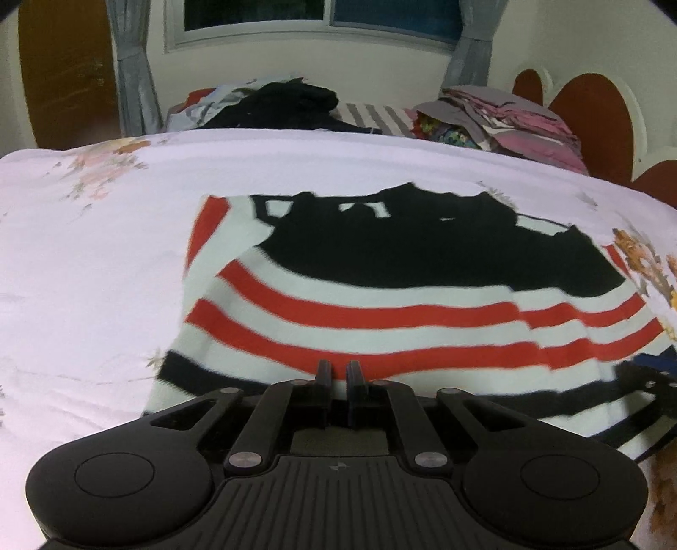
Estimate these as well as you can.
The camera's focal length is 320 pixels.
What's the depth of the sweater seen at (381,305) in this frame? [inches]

8.0 in

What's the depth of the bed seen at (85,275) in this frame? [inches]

8.1 in

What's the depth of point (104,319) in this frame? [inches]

7.1 in

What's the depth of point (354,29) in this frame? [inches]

49.6 in

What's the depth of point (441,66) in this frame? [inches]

55.5 in

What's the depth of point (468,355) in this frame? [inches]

6.8 in

